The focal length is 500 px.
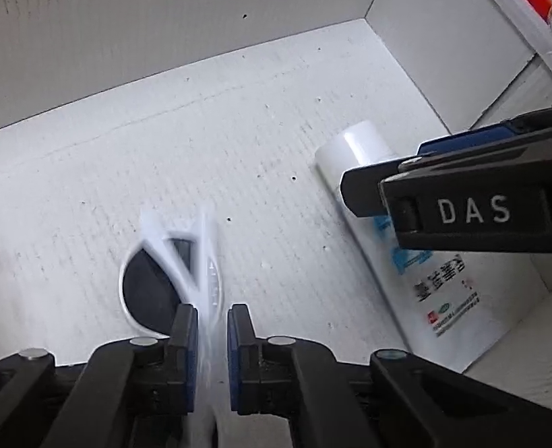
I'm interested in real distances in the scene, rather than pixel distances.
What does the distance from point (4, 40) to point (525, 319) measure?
27.0 centimetres

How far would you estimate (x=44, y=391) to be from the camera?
83 mm

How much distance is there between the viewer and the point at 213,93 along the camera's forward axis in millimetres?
246

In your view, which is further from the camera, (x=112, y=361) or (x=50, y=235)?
(x=50, y=235)

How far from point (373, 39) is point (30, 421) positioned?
28.1cm

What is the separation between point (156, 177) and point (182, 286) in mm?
59

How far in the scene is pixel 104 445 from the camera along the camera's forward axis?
2.50 inches

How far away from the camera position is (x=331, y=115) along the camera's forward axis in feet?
0.851

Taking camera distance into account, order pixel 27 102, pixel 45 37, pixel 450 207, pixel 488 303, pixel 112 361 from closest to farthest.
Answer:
1. pixel 112 361
2. pixel 450 207
3. pixel 45 37
4. pixel 27 102
5. pixel 488 303

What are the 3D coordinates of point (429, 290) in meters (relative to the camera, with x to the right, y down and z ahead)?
(0.067, 0.029, 0.210)

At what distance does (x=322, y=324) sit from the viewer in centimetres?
21.5

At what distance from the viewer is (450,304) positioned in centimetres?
21.4

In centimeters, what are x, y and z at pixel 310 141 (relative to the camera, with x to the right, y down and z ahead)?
(1.7, -4.1, 25.0)

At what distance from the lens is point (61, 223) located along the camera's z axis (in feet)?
0.661

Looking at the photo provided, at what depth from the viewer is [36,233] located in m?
0.197

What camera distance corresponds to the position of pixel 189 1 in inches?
8.20

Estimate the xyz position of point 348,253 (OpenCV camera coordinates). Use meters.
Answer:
(0.033, 0.014, 0.231)

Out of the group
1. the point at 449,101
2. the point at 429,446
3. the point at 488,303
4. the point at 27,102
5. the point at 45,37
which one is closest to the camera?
the point at 429,446

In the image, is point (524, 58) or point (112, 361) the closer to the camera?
point (112, 361)

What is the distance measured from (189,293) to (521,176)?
0.129 m

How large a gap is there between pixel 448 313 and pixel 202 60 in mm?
173

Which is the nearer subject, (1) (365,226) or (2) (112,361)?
(2) (112,361)

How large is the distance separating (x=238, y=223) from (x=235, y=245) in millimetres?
11
